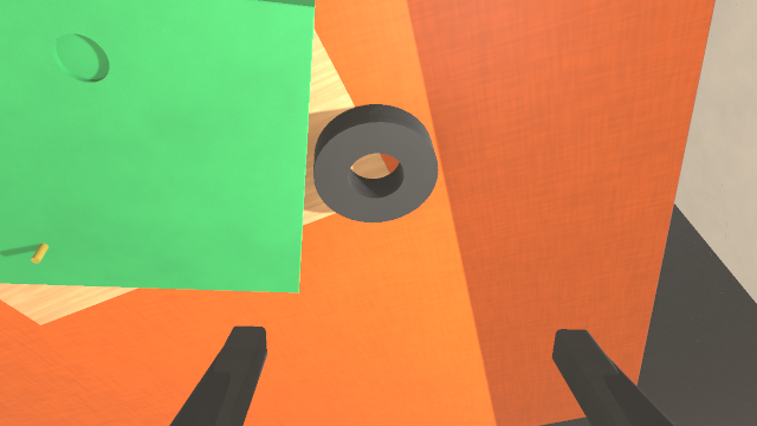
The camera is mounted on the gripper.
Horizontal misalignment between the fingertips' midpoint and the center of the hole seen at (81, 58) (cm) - 12.8 cm
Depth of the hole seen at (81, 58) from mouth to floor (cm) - 0.3 cm
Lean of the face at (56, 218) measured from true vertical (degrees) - 90 deg
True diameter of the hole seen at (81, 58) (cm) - 2.2 cm
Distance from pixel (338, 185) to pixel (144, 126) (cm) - 10.4 cm
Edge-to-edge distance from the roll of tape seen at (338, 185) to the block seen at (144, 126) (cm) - 0.4 cm
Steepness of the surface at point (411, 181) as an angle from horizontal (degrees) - 1 deg
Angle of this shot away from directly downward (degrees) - 42 deg
